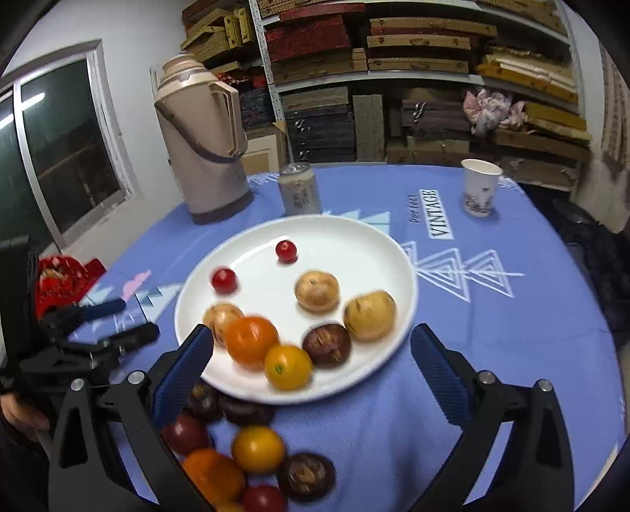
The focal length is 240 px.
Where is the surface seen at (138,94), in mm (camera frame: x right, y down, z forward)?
(-1043, -998, 916)

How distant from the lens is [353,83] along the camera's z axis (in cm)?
104.4

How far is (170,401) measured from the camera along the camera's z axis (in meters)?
0.065

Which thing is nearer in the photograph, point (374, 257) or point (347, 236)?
point (374, 257)

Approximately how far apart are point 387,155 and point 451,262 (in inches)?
44.95

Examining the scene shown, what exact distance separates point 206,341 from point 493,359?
0.226 metres

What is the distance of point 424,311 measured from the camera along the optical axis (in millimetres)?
222

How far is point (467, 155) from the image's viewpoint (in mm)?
999

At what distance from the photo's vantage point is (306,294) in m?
0.228

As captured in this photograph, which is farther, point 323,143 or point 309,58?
point 323,143

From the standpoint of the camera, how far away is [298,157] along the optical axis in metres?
1.395

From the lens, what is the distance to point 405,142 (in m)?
1.167

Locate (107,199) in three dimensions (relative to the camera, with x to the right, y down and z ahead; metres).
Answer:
(-1.197, -0.349, 1.013)

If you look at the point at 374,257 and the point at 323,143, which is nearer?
the point at 374,257

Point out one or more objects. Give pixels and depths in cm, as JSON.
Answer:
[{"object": "worktop", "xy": [492, 335], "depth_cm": 17.7}]

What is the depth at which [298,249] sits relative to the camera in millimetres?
328

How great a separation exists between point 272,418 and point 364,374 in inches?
3.36

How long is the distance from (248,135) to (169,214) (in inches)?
36.27
